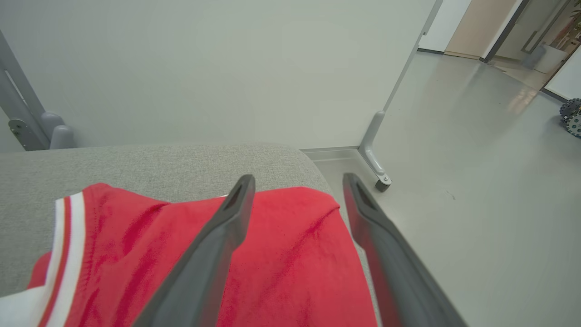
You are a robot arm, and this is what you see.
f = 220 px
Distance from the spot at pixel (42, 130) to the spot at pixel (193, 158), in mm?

about 508 millimeters

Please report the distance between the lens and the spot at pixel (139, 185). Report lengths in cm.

about 25.8 centimeters

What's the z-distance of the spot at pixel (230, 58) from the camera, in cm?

about 54.0 centimeters

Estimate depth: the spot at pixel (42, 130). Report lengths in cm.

about 51.2 centimeters

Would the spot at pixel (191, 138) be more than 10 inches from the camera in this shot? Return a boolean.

true

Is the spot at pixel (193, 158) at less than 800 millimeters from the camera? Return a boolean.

true

